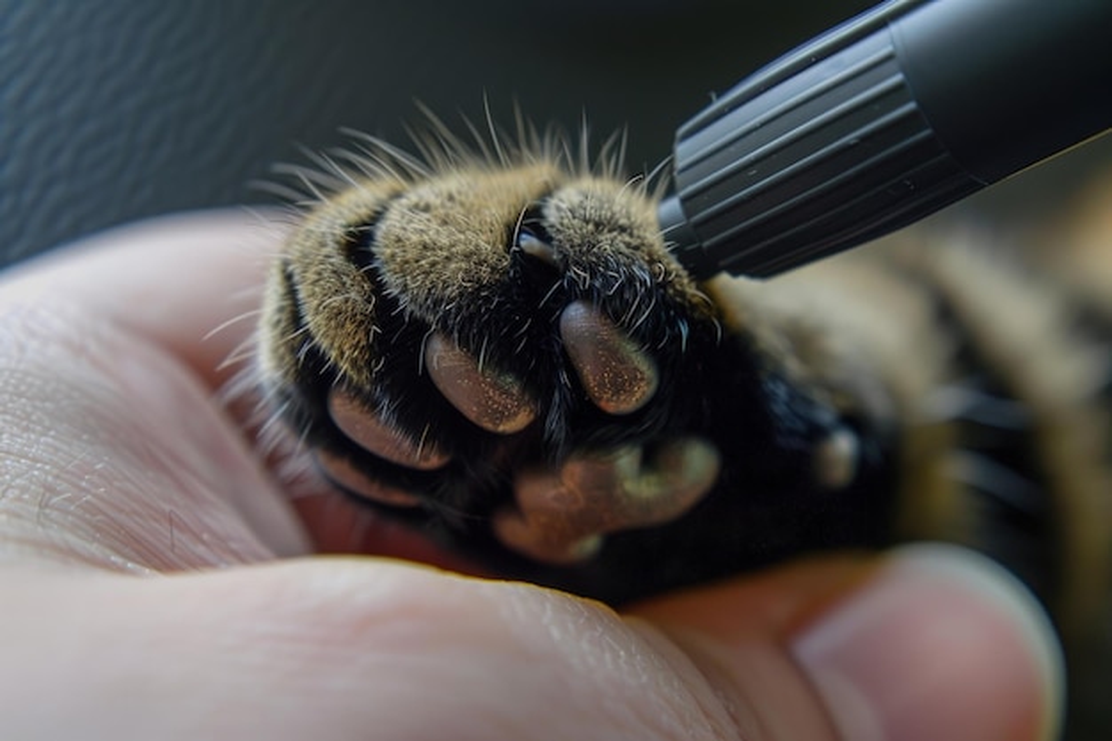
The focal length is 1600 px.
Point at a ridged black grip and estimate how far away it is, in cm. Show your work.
Pixel: (812, 167)
Endpoints: (670, 207), (926, 121)
Size in the image = √((926 − 670)² + (207 − 121)²) = 270 px
Actual size ≈ 2.0 cm
Depth = focal length × actual size / size in the image = 1600 × 2.0 / 270 = 11.9 cm
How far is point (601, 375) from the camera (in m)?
0.124
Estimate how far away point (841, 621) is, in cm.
15.4
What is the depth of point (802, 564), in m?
0.159
